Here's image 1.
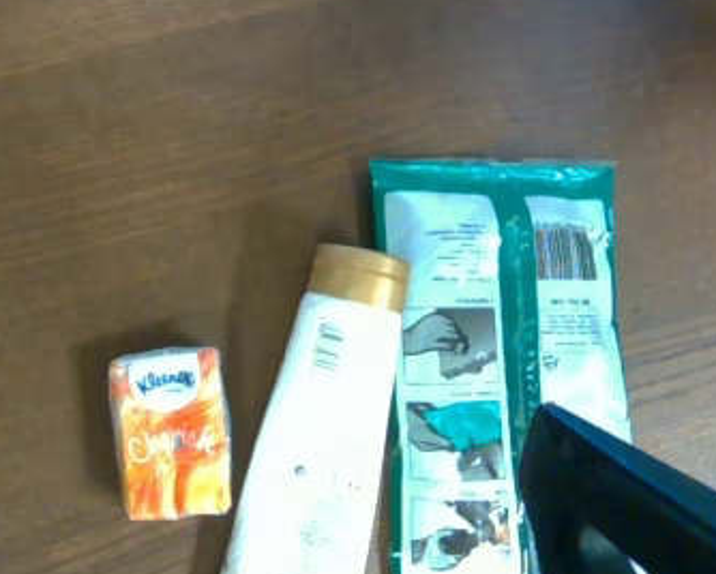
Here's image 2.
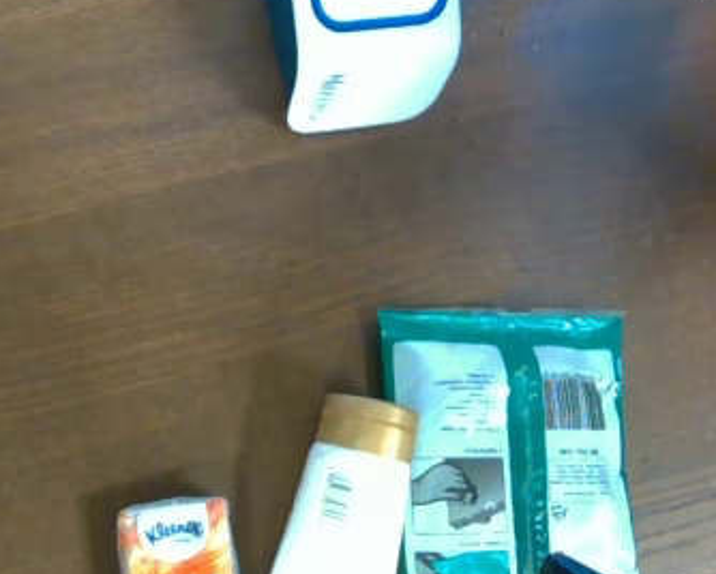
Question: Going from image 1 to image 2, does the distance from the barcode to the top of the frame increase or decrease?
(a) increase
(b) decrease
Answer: a

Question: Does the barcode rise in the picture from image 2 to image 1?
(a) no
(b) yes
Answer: b

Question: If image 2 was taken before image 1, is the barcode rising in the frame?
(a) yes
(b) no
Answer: a

